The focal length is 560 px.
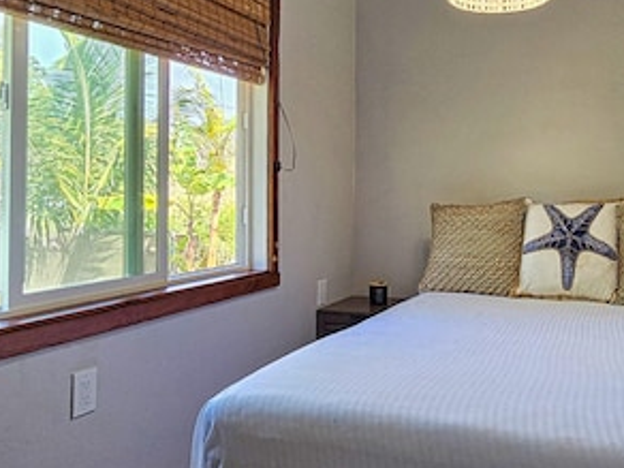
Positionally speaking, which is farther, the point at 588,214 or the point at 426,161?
the point at 426,161

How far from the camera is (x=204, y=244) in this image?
2313mm

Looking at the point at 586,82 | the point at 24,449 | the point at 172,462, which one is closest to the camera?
the point at 24,449

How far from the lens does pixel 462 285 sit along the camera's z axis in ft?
8.09

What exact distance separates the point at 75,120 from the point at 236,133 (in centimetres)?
71

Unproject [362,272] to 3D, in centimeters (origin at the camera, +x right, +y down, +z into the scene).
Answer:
(30, 21, 311)

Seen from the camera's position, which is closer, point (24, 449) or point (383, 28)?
point (24, 449)

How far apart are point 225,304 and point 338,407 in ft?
3.60

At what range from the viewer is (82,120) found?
183 centimetres

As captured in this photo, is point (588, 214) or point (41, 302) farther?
point (588, 214)

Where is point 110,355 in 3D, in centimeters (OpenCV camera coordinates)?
(-54, 34, 185)

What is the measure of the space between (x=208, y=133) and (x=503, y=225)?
131 centimetres

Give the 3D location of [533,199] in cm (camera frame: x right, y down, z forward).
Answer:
(109, -17, 262)

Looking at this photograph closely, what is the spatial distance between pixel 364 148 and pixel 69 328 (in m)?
1.77

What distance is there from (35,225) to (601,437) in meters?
1.51

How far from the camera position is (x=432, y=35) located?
2.82 meters

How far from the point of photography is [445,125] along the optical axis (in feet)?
9.29

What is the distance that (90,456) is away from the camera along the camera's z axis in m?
1.81

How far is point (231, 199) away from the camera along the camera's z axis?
2.44 metres

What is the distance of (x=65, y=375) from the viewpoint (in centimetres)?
174

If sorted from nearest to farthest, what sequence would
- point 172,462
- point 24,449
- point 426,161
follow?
point 24,449
point 172,462
point 426,161

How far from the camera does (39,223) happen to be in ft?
5.73

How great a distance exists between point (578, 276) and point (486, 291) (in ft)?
1.33
